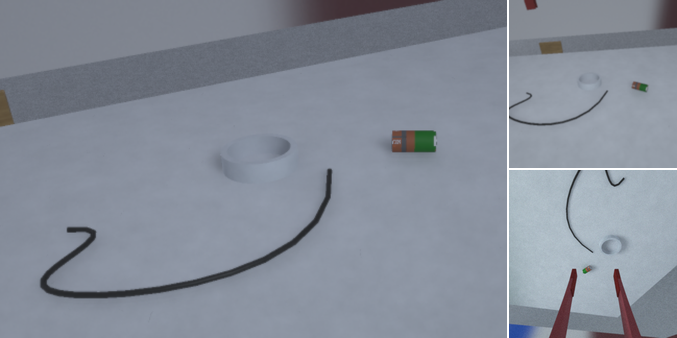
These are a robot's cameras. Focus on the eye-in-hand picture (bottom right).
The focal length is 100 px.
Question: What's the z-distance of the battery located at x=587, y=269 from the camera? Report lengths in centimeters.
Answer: roughly 51.6 centimeters

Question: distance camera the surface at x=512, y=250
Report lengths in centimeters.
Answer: roughly 47.3 centimeters

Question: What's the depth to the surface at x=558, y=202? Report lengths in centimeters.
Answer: roughly 34.1 centimeters

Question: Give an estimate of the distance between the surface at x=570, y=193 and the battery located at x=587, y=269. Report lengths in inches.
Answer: roughly 13.3 inches

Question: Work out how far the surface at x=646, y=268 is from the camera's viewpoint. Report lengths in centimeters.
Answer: roughly 54.2 centimeters

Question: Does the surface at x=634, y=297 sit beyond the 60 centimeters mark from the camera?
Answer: yep

